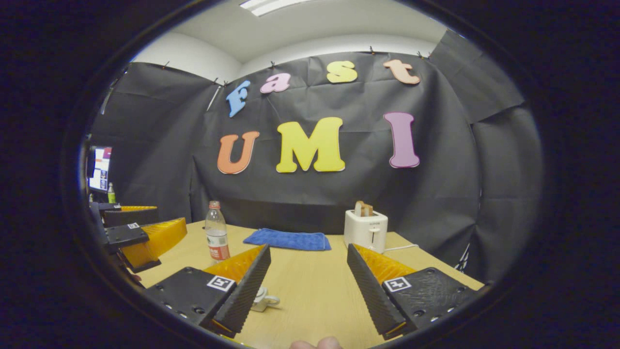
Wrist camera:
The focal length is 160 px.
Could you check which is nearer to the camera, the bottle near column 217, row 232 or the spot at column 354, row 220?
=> the bottle near column 217, row 232
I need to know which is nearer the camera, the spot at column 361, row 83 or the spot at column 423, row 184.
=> the spot at column 423, row 184
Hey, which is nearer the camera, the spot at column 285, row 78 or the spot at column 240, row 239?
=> the spot at column 240, row 239
